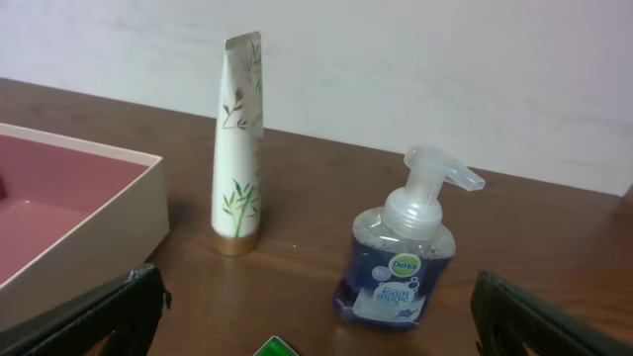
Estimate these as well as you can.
**Question:** For the tube, is its width over 25 millimetres?
(A) Yes
(B) No
**Answer:** A

**Question:** Please tell me the depth of the pump bottle as seen from the camera.
(A) 434 millimetres
(B) 132 millimetres
(C) 787 millimetres
(D) 239 millimetres
**Answer:** D

**Question:** depth from camera for the tube
(A) 266 millimetres
(B) 177 millimetres
**Answer:** A

